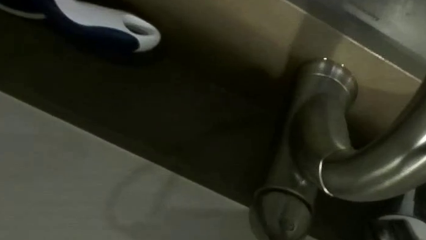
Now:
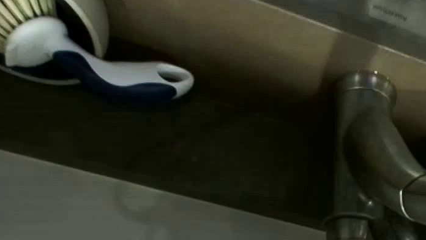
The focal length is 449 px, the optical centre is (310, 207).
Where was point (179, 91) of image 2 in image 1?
[143, 45]
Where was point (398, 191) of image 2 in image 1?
[319, 162]
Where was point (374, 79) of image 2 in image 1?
[338, 71]
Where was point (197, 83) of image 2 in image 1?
[163, 43]
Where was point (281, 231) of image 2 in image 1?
[222, 207]
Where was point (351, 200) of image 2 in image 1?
[285, 177]
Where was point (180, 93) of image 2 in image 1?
[143, 47]
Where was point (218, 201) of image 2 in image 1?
[163, 165]
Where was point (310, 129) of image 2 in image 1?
[272, 115]
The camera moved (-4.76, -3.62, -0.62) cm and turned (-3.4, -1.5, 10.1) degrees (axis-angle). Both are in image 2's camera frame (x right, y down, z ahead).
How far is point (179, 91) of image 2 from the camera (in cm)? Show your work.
Same point in image 1: (143, 45)
Lens distortion: small
With the camera's turn undone = (143, 45) rotated by (3.4, 1.5, -10.1) degrees = (124, 48)
Shift in x = 124 − 179 = -55 px
Pixels from centre = 124 − 310 = -186 px
Depth = (focal length × move right − pixels from centre × move ahead) / shift = (449 × (-4.76) − (-186) × (-0.62)) / (-55) = (-2137.24 − 115.32) / (-55) = -2252.56 / (-55) = 41.0 cm
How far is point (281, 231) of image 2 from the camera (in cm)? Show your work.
Same point in image 1: (222, 207)
Lens distortion: small
With the camera's turn undone = (222, 207) rotated by (3.4, 1.5, -10.1) degrees = (233, 195)
Shift in x = 233 − 281 = -48 px
Pixels from centre = 233 − 310 = -77 px
Depth = (focal length × move right − pixels from centre × move ahead) / shift = (449 × (-4.76) − (-77) × (-0.62)) / (-48) = (-2137.24 − 47.74) / (-48) = -2184.98 / (-48) = 45.5 cm
